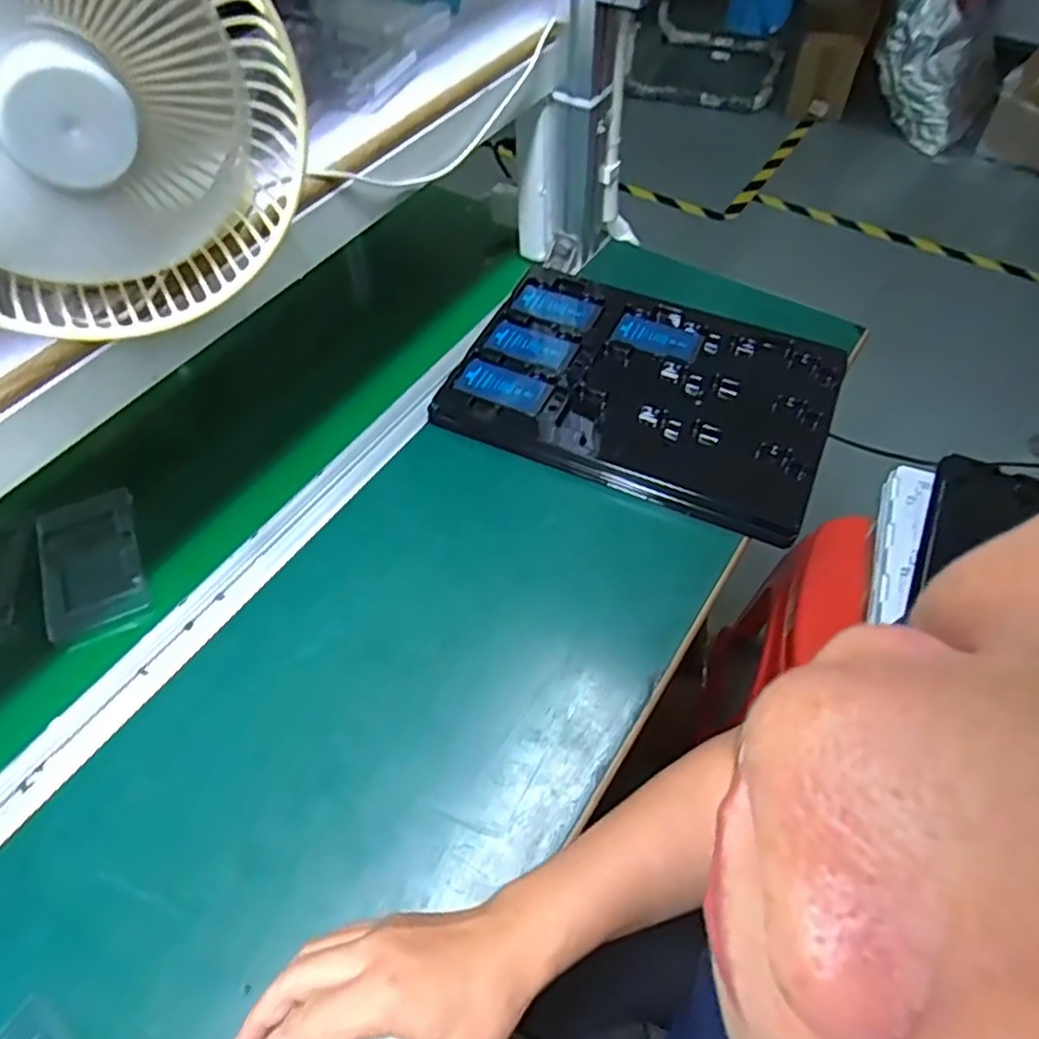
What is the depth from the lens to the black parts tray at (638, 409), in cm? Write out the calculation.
Opposite edges: (471, 346), (818, 468)
True span across the line of sight ≈ 34.8 cm
Span in pixels = √((818 − 471)² + (468 − 346)²) = 368 px
Focal length ≈ 690 px
Distance from the camera = focal length × true span ÷ span in pixels = 690 × 34.8 ÷ 368 = 65.2 cm
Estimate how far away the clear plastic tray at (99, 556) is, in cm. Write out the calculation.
Opposite edges: (77, 501), (100, 634)
True span across the line of sight ≈ 10.8 cm
Span in pixels = √((100 − 77)² + (634 − 501)²) = 135 px
Distance from the camera = focal length × true span ÷ span in pixels = 690 × 10.8 ÷ 135 = 55.2 cm
